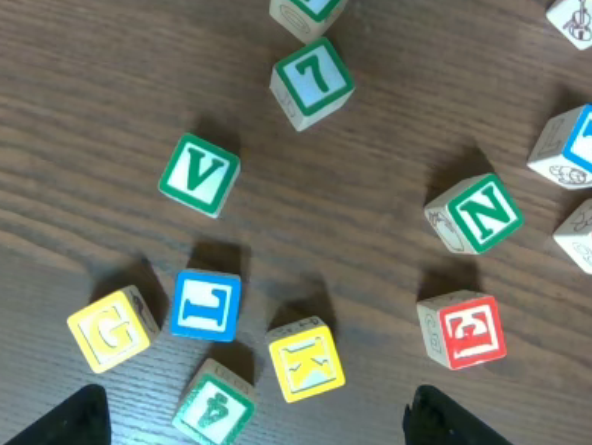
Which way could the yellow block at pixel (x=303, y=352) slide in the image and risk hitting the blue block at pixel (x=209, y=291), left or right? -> left
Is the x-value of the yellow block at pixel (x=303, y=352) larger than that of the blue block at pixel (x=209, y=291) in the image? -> yes
